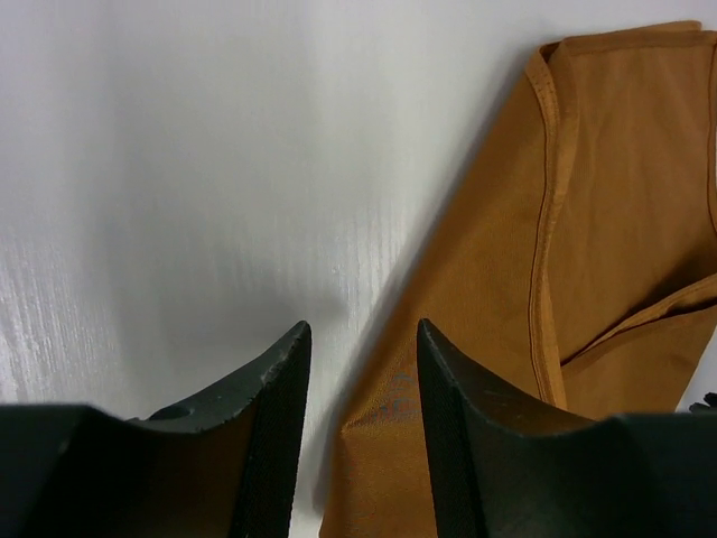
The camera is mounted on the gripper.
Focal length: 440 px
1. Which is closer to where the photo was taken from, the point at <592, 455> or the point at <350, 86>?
the point at <592, 455>
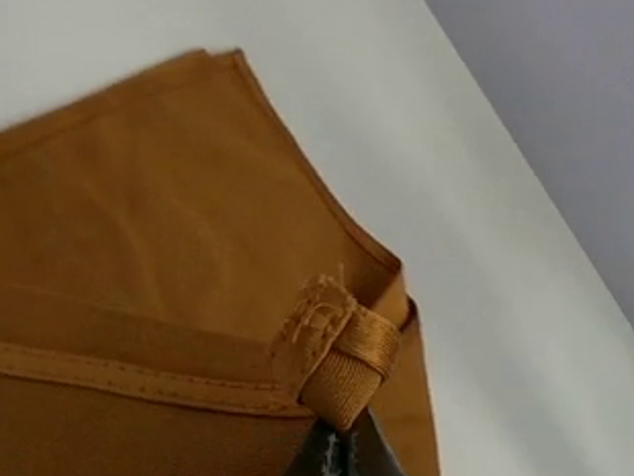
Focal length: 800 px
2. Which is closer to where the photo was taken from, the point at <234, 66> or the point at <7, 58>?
the point at <7, 58>
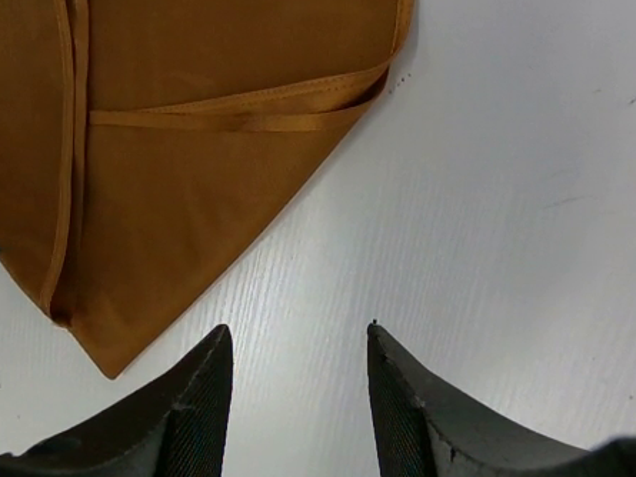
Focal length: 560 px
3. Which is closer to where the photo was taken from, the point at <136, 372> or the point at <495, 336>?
the point at <495, 336>
